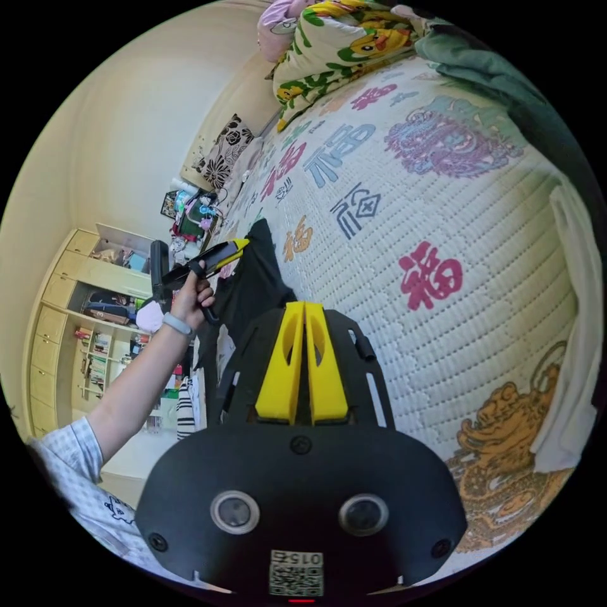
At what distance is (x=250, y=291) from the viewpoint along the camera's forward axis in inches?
15.62

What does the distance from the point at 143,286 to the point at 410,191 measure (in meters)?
3.35

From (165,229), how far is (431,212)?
129.73 inches

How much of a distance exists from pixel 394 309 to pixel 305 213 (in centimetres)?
24.3

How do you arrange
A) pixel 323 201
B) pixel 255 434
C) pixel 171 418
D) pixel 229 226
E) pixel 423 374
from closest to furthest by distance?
pixel 255 434
pixel 423 374
pixel 323 201
pixel 229 226
pixel 171 418

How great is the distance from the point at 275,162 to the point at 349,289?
73.9 cm

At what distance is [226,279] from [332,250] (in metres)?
0.49

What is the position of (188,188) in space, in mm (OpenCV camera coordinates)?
(-1381, -1478, 1627)

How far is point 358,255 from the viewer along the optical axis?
7.64 inches

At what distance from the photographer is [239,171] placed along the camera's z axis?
118.7 cm

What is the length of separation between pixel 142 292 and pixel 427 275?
3292 mm

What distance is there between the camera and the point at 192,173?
1.47 m

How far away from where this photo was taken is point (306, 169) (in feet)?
1.14

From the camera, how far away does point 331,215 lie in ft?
0.80

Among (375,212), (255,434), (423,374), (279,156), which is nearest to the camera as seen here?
(255,434)

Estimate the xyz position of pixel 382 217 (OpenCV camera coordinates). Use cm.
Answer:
(9.3, -10.4, 17.6)

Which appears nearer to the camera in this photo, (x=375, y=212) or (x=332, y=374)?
(x=332, y=374)

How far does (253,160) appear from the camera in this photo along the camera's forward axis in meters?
1.09

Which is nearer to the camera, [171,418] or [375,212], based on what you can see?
[375,212]

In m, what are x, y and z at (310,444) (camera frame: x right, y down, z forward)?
(0.003, 0.042, 0.046)

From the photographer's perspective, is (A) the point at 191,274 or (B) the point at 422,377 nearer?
(B) the point at 422,377

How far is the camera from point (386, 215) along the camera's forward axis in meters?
0.17

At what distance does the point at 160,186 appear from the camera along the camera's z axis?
1.58 meters
